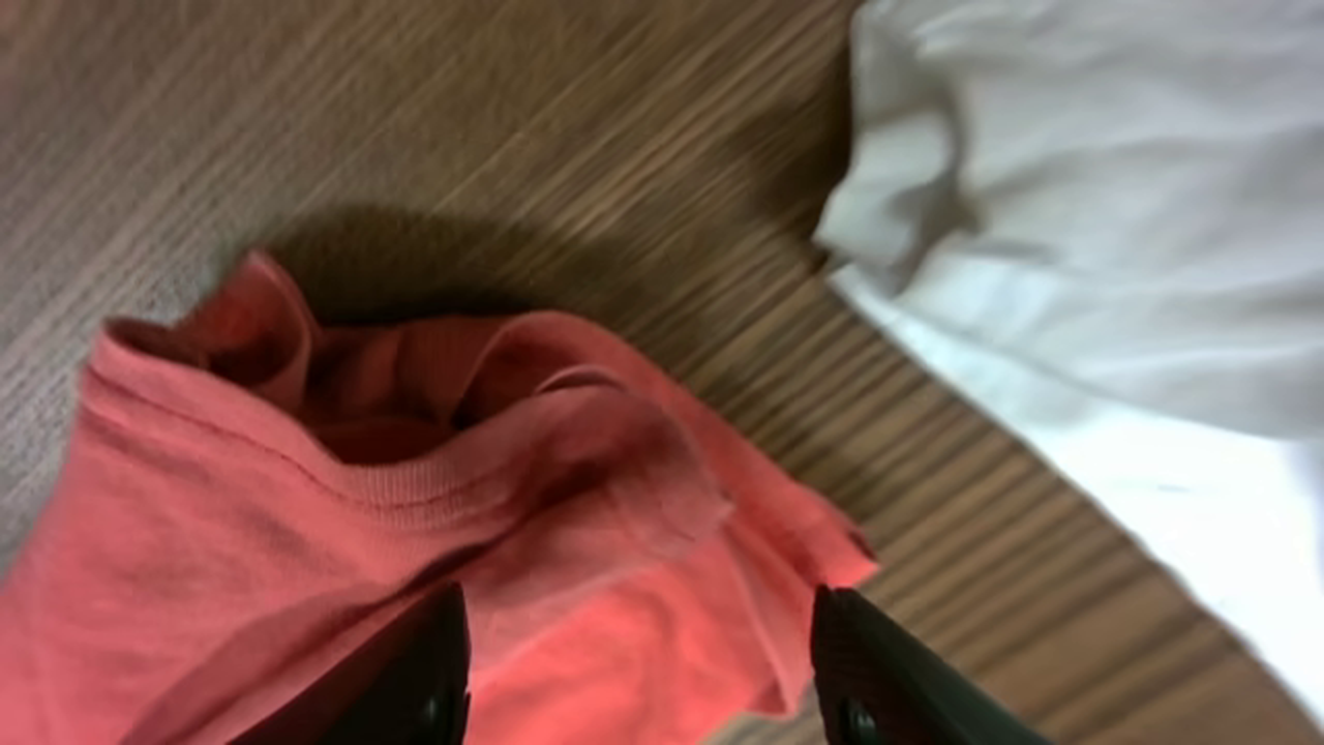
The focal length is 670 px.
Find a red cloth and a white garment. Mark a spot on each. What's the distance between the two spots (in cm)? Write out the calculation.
Red cloth: at (319, 468), depth ≈ 10.3 cm
White garment: at (1072, 226), depth ≈ 10.5 cm
Offset across the image ≈ 12.3 cm
Depth offset = 10.5 - 10.3 = 0.2 cm
Straight-line distance = √(offset across the image² + depth offset²) = √(12.3² + 0.2²) = 12.3 cm
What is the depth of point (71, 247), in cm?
12.5
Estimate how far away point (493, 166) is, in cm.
12.0
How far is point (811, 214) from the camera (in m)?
0.124
